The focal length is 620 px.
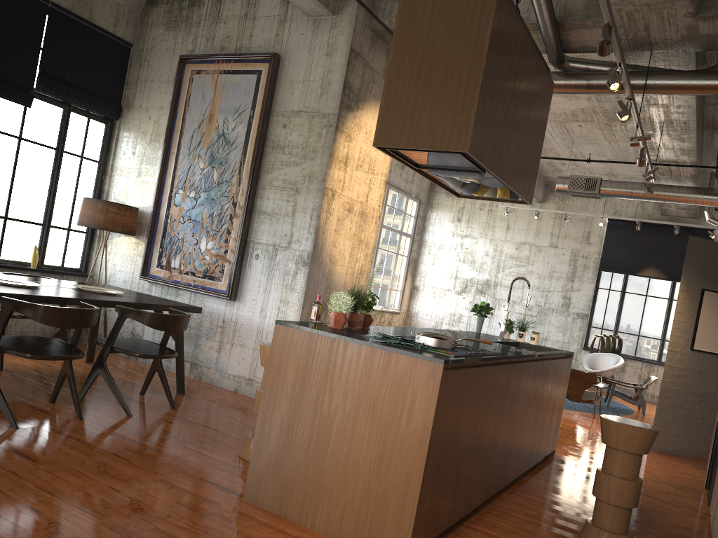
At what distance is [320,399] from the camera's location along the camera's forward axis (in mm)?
4023

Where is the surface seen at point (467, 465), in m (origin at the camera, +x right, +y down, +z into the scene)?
(0.77, 1.25, 4.40)

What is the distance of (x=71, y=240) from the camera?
8.81m

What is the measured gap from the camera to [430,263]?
18611 mm

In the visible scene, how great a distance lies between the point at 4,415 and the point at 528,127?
15.8 feet

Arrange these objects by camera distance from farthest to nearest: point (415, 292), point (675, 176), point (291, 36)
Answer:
point (415, 292)
point (675, 176)
point (291, 36)

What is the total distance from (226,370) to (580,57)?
6.44m

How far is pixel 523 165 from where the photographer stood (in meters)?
4.77

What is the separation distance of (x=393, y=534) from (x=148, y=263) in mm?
5957

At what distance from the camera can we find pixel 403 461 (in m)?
3.71

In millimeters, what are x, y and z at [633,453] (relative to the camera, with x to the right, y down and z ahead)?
(1965, 1179, 4449)

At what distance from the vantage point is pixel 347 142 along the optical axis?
7553 millimetres

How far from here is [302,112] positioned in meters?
7.52

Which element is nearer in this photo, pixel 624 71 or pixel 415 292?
pixel 624 71

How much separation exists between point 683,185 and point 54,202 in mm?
11249

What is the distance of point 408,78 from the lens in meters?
3.97

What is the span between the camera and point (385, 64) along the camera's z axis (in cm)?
804

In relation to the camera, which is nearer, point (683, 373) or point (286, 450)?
point (286, 450)

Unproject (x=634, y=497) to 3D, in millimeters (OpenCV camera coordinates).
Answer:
(1961, 1484, 4429)

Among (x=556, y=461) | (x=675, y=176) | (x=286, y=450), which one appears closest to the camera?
(x=286, y=450)

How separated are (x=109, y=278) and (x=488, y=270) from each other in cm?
1145

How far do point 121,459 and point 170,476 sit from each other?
1.44ft

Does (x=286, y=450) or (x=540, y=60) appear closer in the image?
(x=286, y=450)
